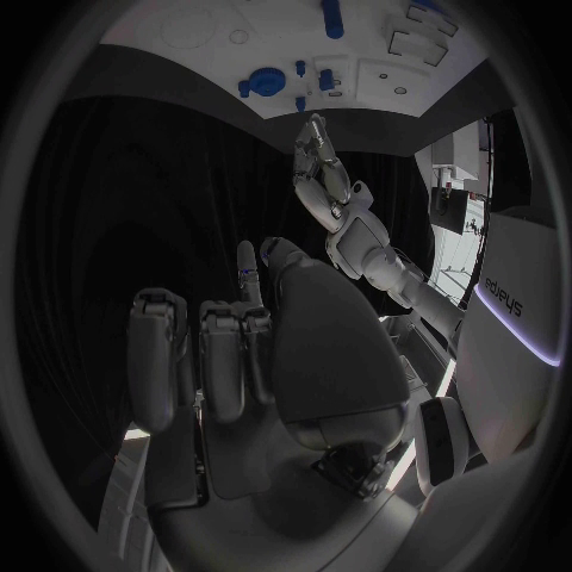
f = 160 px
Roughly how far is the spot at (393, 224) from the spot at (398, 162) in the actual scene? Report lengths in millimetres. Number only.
426
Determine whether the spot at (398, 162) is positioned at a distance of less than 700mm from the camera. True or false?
false
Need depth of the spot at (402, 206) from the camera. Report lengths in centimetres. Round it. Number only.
108
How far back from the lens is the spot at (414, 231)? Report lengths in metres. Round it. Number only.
1.16
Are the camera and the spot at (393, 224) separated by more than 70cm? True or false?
true
